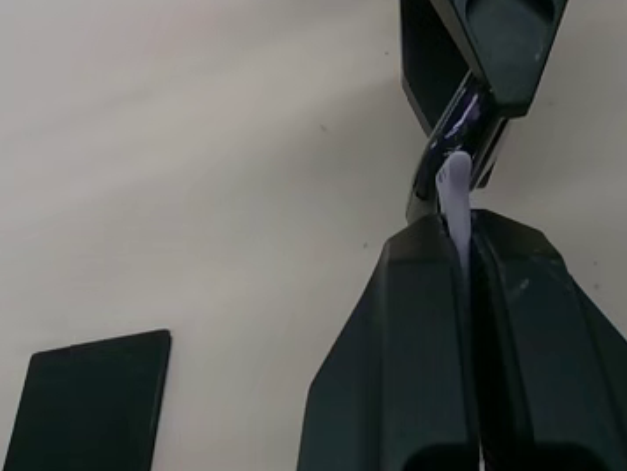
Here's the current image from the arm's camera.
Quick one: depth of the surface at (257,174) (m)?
0.258 m
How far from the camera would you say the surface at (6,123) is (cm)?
35.0 cm
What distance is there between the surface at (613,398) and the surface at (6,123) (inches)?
13.6 in
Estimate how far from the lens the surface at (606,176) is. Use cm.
19.3 cm
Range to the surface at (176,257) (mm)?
258 mm
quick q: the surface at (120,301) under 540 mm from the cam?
yes
